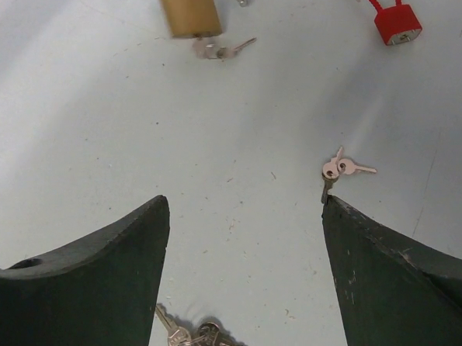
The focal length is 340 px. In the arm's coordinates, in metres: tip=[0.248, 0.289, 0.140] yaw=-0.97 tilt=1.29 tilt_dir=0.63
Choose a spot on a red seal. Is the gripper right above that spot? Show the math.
Red seal: at (397, 25)
Going straight down, the gripper lands at: (263, 249)
Offset right in the image: about 0.130 m
Offset up in the image: about 0.197 m
Image right, in the arm's axes = (cos(yaw), sin(yaw)) = (cos(-0.97), sin(-0.97)) = (0.565, -0.825)
Image up, in the arm's axes = (-sin(yaw), cos(yaw)) = (0.825, 0.565)
Move = offset right * image right + offset up * image up = 0.130 * (0.565, -0.825) + 0.197 * (0.825, 0.565) = (0.236, 0.004) m
New position = tip + move = (0.248, 0.289) + (0.236, 0.004) = (0.484, 0.293) m
Distance to move = sqrt(0.236^2 + 0.004^2) = 0.236 m
Lined up (within 0.02 m)? 0.236 >= 0.02, so no
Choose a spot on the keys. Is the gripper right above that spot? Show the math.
Keys: at (338, 167)
Going straight down, the gripper lands at: (263, 249)
Offset right in the image: about 0.064 m
Offset up in the image: about 0.065 m
Image right, in the arm's axes = (cos(yaw), sin(yaw)) = (cos(-0.97), sin(-0.97)) = (0.565, -0.825)
Image up, in the arm's axes = (-sin(yaw), cos(yaw)) = (0.825, 0.565)
Move = offset right * image right + offset up * image up = 0.064 * (0.565, -0.825) + 0.065 * (0.825, 0.565) = (0.090, -0.016) m
New position = tip + move = (0.248, 0.289) + (0.090, -0.016) = (0.338, 0.273) m
Distance to move = sqrt(0.090^2 + (-0.016)^2) = 0.091 m
Lined up (within 0.02 m)? 0.091 >= 0.02, so no
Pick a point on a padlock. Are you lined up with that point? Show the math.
Padlock: at (189, 10)
Going straight down, the gripper lands at: (263, 249)
Offset right in the image: about -0.056 m
Offset up in the image: about 0.190 m
Image right, in the arm's axes = (cos(yaw), sin(yaw)) = (cos(-0.97), sin(-0.97)) = (0.565, -0.825)
Image up, in the arm's axes = (-sin(yaw), cos(yaw)) = (0.825, 0.565)
Move = offset right * image right + offset up * image up = -0.056 * (0.565, -0.825) + 0.190 * (0.825, 0.565) = (0.125, 0.154) m
New position = tip + move = (0.248, 0.289) + (0.125, 0.154) = (0.373, 0.443) m
Distance to move = sqrt(0.125^2 + 0.154^2) = 0.198 m
Lined up (within 0.02 m)? 0.198 >= 0.02, so no
